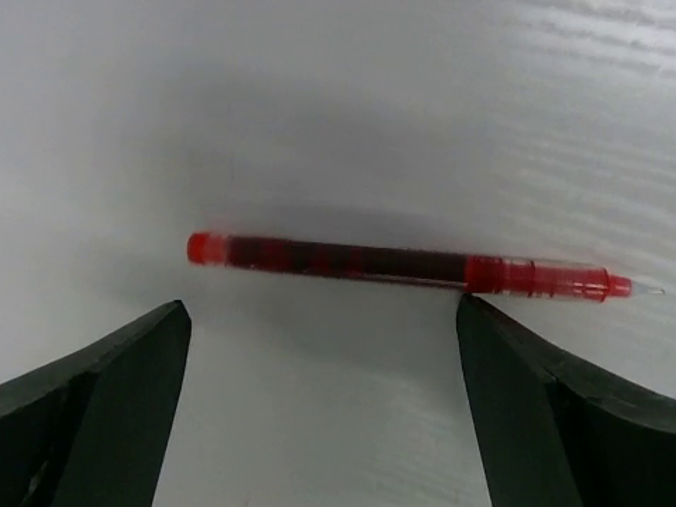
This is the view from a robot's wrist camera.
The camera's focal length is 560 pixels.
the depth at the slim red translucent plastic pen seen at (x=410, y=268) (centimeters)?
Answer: Around 14.9 cm.
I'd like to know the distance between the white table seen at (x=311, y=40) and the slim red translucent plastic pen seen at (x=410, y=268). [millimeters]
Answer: Around 66 mm.
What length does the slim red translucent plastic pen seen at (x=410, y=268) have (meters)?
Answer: Around 0.130 m.
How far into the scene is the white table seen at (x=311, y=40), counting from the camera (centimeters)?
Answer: Around 14.7 cm.
